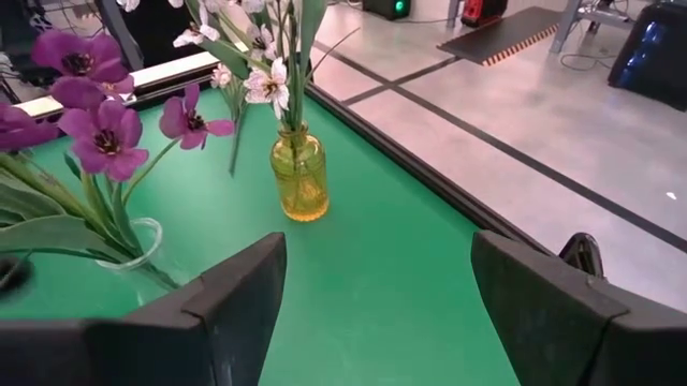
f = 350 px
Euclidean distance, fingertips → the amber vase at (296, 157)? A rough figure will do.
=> 30 centimeters.
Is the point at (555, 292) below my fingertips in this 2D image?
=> Yes.
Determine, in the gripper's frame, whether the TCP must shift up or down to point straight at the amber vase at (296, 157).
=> Down.
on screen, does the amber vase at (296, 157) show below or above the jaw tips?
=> Above.
